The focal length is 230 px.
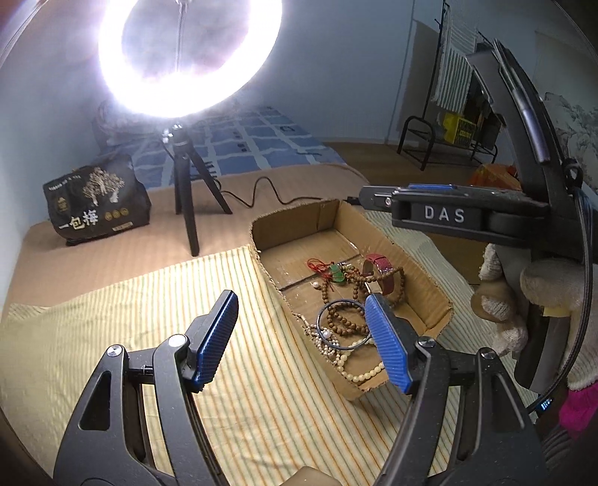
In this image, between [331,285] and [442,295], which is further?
[331,285]

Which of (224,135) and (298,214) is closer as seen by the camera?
(298,214)

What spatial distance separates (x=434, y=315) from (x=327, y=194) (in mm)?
346

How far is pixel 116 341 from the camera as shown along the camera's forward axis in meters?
0.208

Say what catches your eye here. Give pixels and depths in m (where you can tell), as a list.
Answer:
- black tripod [191,209]: 0.329 m
- black printed bag [93,202]
- red strap [383,267]: 0.275 m
- blue bangle [338,305]
- open cardboard box [419,269]: 0.278 m
- striped yellow-green cloth [150,299]: 0.266 m

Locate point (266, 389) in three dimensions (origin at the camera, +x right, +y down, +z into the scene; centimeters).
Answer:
(-3.6, 16.5, 20.7)

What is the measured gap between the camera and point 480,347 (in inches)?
9.59

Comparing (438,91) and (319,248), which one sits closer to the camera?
(319,248)

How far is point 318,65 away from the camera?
1.322 metres

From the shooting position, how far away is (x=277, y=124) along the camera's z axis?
0.986 m

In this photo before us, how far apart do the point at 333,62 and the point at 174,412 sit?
6.115 ft

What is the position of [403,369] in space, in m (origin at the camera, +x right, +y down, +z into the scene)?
(0.036, 0.047, 0.065)

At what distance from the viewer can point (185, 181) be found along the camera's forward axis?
309 mm

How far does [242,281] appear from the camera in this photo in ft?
1.028

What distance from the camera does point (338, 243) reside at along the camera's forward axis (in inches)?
14.95

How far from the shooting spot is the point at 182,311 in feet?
0.869

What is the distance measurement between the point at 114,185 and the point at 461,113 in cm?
237.2

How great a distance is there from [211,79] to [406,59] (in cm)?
206.6
